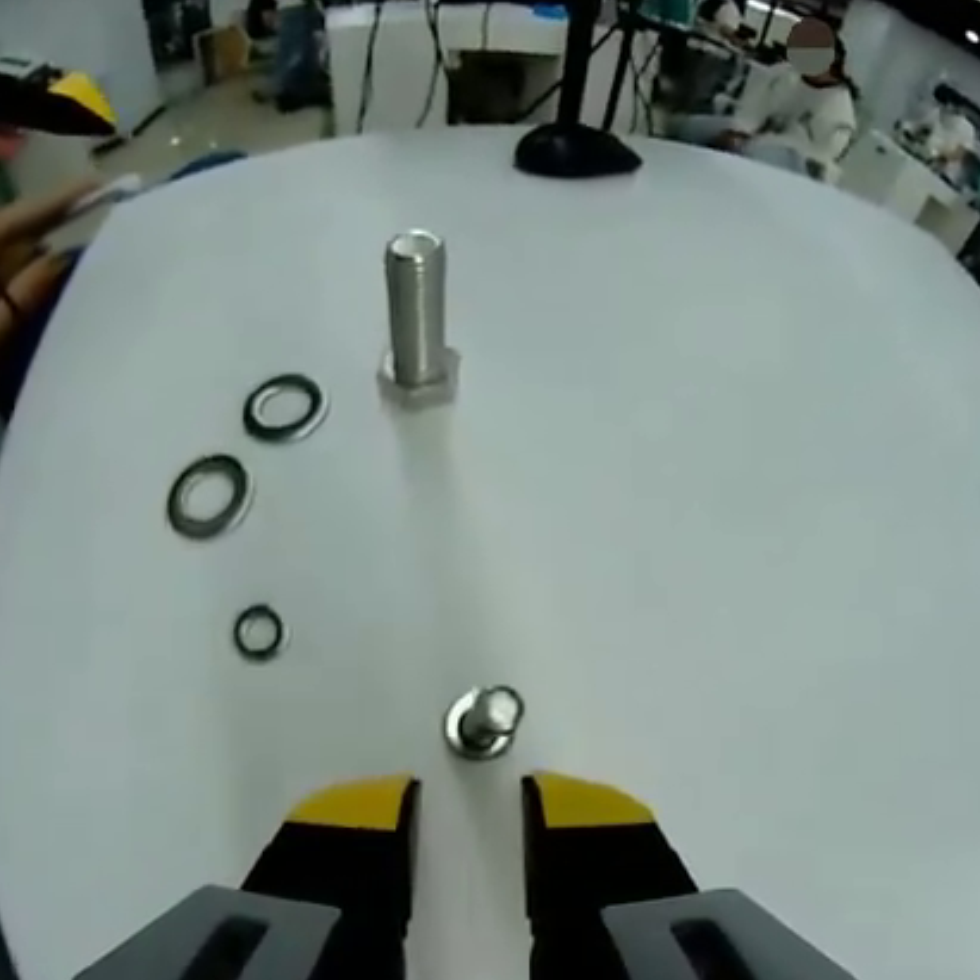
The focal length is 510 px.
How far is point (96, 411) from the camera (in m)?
0.194
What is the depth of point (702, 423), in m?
0.193
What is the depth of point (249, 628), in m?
0.155
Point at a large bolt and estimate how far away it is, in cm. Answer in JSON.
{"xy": [413, 311], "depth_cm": 15.3}
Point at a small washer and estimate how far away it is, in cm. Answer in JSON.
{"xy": [256, 633], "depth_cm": 15.4}
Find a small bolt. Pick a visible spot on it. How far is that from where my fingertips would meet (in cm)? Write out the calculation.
Where the fingertips would meet: at (467, 784), depth ≈ 12.5 cm
Small bolt: at (487, 723), depth ≈ 14.1 cm
Forward = object depth - fingertip depth = 14.1 - 12.5 = 1.6 cm
Right of the fingertips ≈ 0.6 cm
Down from the fingertips ≈ -1.2 cm
Distance = sqrt(forward^2 + right^2 + down^2) = sqrt(1.6^2 + 0.6^2 + (-1.2)^2) = 2.1 cm
